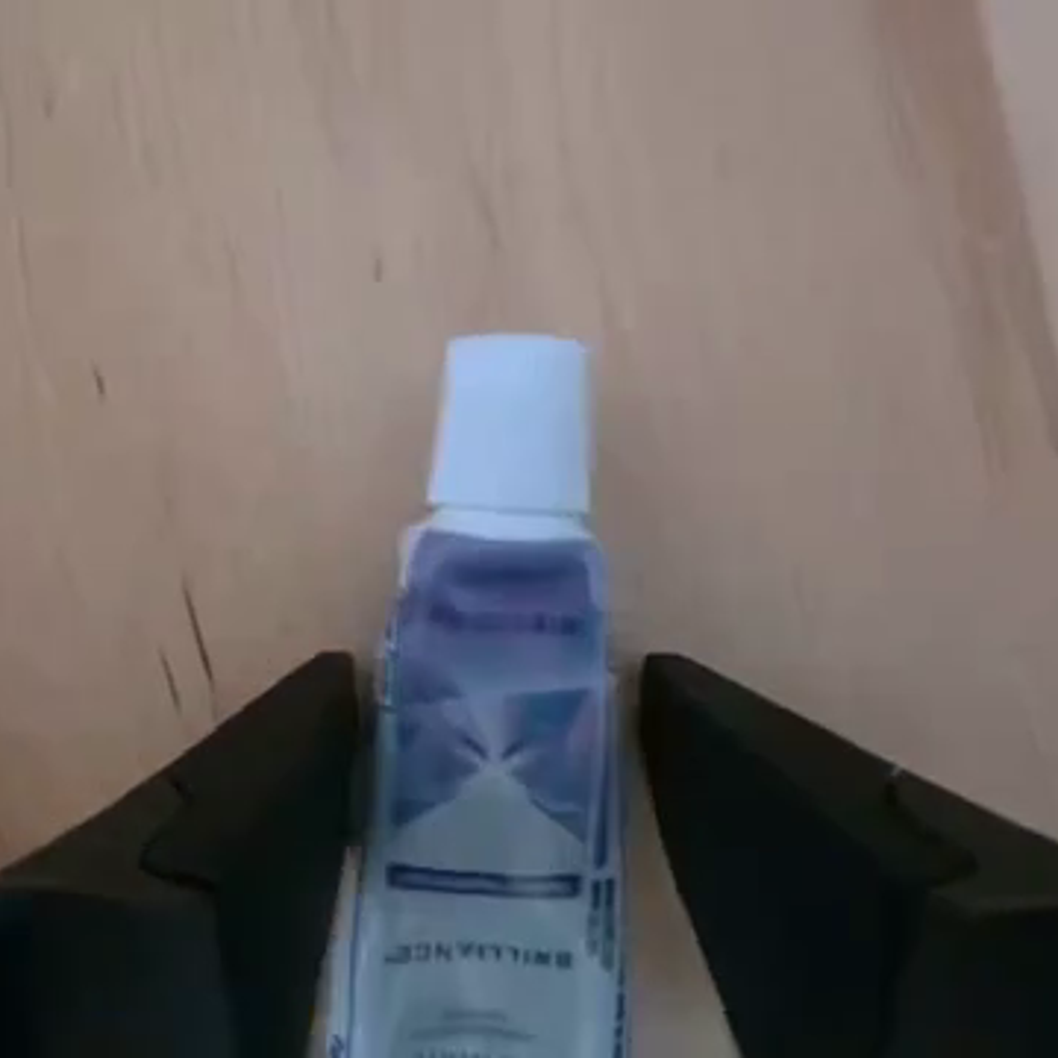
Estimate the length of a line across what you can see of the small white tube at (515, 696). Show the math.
Physical size ~ 2.1 cm
Edges: (374, 696), (615, 696)
Apparent size = 615 - 374 = 241 px
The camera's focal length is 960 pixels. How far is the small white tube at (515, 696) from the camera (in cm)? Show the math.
Depth = focal length * physical size / apparent size = 960 * 2.1 / 241 = 8.4 cm
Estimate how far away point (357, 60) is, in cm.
10.6
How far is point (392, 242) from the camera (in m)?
0.10
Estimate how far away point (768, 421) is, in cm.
10.4
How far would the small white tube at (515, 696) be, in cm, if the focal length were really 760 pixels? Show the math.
Depth = focal length * physical size / apparent size = 760 * 2.1 / 241 = 6.6 cm
